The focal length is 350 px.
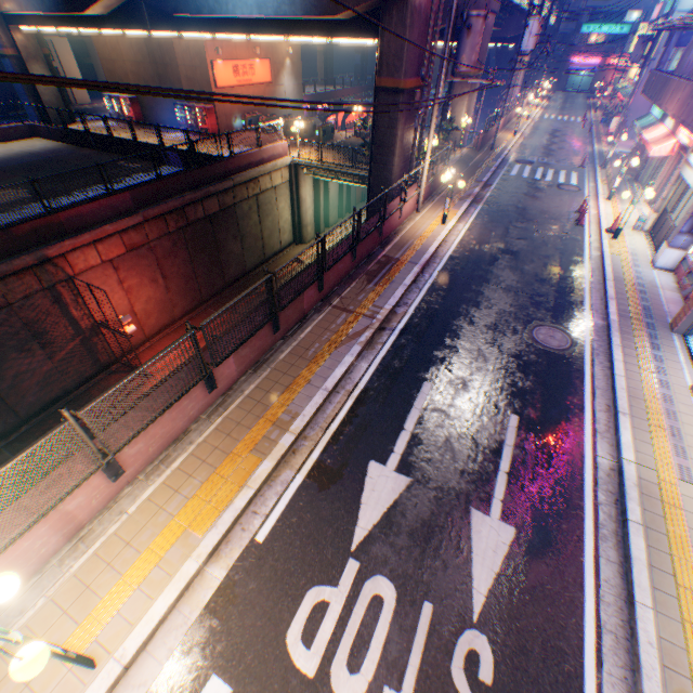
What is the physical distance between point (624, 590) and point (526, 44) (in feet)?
98.2

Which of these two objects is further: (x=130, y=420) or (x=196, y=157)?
(x=196, y=157)

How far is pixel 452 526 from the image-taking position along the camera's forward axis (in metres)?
6.29

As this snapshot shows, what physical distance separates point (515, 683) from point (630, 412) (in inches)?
248

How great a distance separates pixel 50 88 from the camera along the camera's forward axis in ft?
91.2

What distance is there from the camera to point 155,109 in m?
29.4

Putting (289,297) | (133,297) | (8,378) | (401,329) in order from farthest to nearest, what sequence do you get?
(133,297), (8,378), (401,329), (289,297)

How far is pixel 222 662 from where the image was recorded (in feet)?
15.9

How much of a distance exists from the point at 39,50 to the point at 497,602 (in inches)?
1684

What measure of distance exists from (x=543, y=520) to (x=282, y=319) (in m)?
7.31

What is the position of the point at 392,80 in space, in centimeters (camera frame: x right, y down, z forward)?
(202, -1168, 1522)

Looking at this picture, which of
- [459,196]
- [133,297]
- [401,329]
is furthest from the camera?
[459,196]

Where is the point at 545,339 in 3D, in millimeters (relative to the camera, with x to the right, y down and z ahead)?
(5958, -211, 10391)

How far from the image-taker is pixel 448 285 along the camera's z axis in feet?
41.2

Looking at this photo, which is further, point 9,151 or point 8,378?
point 9,151

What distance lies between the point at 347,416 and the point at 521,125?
43189mm

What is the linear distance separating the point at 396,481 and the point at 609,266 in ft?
41.9

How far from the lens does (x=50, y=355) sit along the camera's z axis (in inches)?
565

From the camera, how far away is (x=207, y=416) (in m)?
7.64

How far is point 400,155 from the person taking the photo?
17234 mm

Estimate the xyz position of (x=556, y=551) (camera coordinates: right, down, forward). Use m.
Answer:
(3.64, 3.56, 6.02)

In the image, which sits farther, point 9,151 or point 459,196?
point 9,151

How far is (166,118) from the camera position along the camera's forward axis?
29.4m
